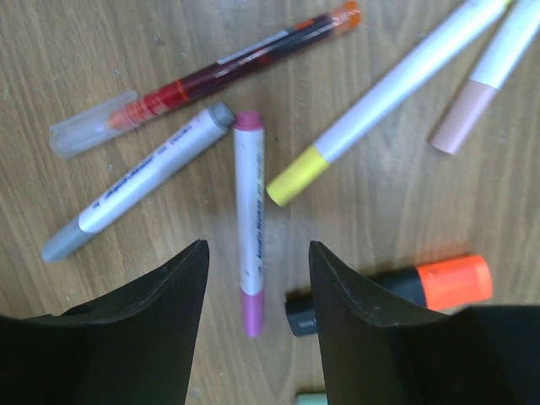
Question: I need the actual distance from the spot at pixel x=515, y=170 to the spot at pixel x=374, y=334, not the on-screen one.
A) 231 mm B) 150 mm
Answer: B)

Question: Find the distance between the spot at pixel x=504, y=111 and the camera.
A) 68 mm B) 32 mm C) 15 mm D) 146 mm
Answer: D)

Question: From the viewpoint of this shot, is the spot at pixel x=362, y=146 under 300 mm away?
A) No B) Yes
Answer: B)

